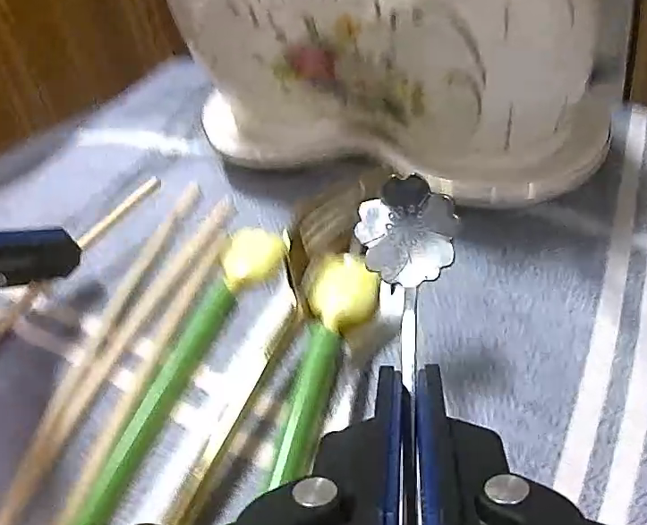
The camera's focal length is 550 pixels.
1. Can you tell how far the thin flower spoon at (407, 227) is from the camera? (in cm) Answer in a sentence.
The distance from the camera to the thin flower spoon at (407, 227) is 13.7 cm.
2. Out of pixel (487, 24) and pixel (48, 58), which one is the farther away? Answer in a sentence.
For pixel (487, 24) versus pixel (48, 58), the deeper object is pixel (48, 58).
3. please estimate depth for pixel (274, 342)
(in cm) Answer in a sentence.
Seen from the camera, pixel (274, 342) lies at a depth of 18.7 cm.
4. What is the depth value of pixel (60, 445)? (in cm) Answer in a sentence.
Pixel (60, 445) is at a depth of 17.6 cm.
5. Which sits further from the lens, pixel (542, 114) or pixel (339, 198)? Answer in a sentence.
Between pixel (339, 198) and pixel (542, 114), the one lying at greater depth is pixel (339, 198).
